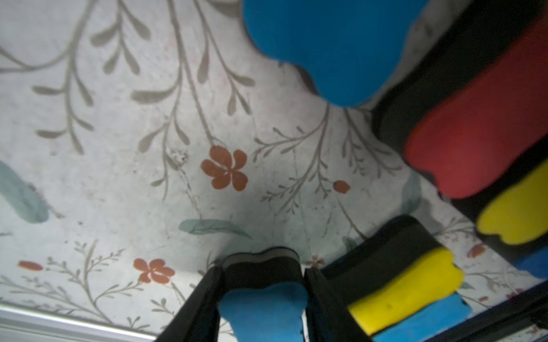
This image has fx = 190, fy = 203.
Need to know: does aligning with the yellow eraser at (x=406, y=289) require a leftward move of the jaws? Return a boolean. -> False
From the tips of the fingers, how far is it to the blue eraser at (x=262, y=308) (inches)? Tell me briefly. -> Roughly 0.5 in.
